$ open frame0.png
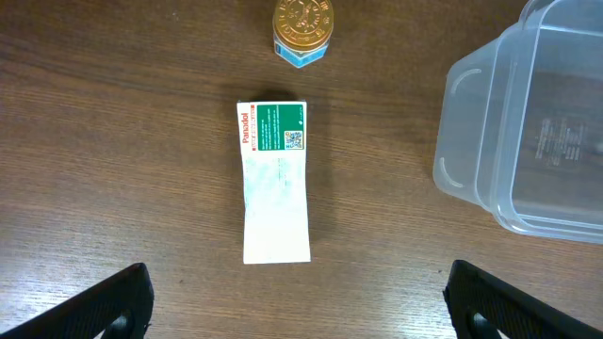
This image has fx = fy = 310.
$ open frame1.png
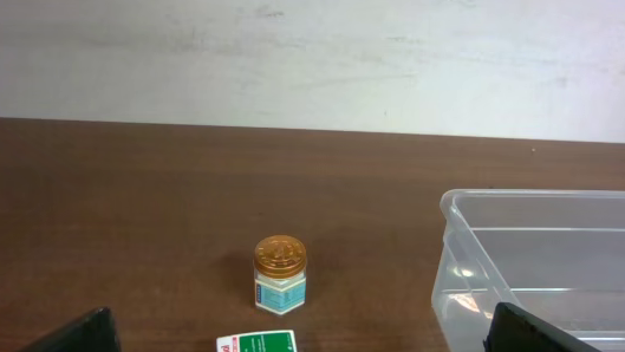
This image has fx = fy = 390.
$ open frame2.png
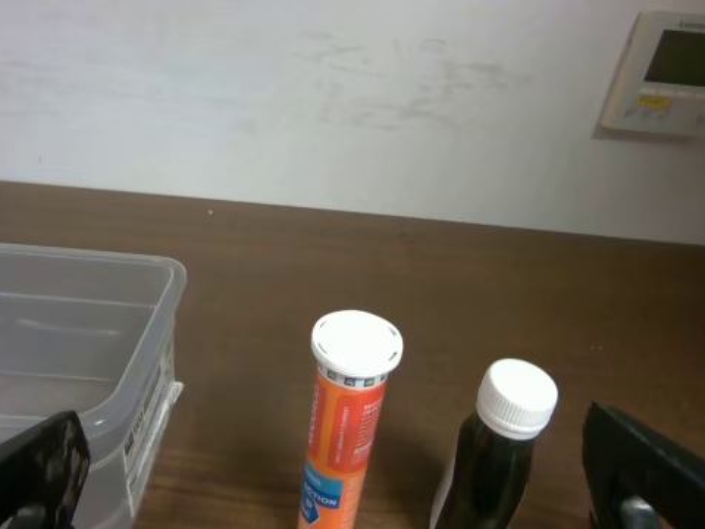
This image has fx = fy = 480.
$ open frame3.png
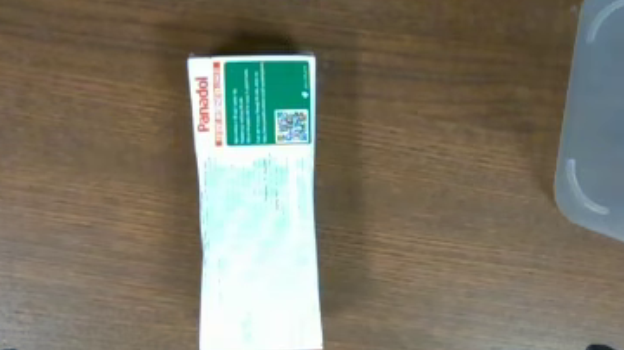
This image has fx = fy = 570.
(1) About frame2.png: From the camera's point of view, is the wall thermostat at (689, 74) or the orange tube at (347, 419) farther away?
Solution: The wall thermostat.
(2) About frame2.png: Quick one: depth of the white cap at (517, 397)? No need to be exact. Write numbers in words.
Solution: Nineteen centimetres.
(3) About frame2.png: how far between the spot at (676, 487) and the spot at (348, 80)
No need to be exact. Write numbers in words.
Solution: Fifty-five centimetres.
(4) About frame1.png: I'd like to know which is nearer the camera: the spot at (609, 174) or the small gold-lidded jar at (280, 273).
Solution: The small gold-lidded jar at (280, 273).
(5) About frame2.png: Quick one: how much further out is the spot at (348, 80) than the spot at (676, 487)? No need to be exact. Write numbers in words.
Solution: Forty-nine centimetres.
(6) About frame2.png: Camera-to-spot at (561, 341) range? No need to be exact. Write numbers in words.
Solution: Forty-four centimetres.
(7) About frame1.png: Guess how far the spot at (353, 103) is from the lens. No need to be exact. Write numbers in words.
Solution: Sixty-one centimetres.
